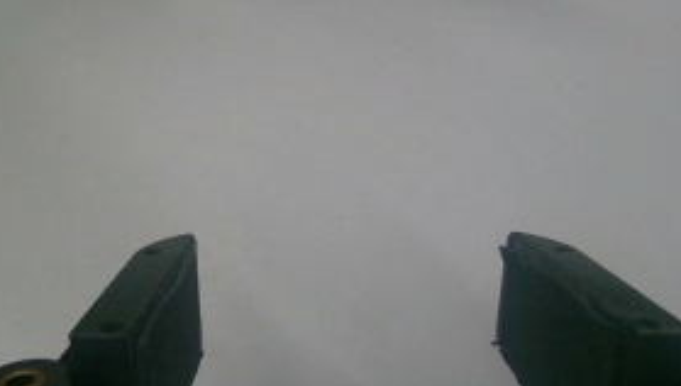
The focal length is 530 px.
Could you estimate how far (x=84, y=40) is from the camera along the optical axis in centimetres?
25.8

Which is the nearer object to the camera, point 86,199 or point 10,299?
point 10,299

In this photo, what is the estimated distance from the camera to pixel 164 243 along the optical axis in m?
0.094

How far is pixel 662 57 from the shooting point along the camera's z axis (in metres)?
0.240

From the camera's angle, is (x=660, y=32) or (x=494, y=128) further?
(x=660, y=32)

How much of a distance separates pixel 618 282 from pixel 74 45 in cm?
25.8

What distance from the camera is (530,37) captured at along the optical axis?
0.826 ft

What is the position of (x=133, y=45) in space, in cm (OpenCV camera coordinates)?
(-10.0, -7.1, 25.4)

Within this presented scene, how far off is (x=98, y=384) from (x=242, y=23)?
0.230 meters

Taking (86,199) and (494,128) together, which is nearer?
(86,199)

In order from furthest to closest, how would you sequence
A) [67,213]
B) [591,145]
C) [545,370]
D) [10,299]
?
[591,145] > [67,213] > [10,299] > [545,370]

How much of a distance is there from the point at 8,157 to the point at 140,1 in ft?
0.403

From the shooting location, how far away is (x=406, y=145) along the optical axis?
0.666 feet

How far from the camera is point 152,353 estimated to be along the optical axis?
0.070 metres

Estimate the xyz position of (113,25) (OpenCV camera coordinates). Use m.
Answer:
(-0.115, -0.085, 0.267)

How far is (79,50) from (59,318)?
15.3 centimetres

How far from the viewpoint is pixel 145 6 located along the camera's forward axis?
27.9 cm

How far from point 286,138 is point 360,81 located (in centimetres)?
4.6

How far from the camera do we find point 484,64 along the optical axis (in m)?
0.238

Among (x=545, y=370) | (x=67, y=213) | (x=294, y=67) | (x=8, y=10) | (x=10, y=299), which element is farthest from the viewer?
(x=8, y=10)

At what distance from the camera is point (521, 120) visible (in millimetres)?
212

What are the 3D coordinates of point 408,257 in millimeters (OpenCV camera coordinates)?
(21, 20, 167)

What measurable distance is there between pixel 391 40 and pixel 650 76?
0.109 metres
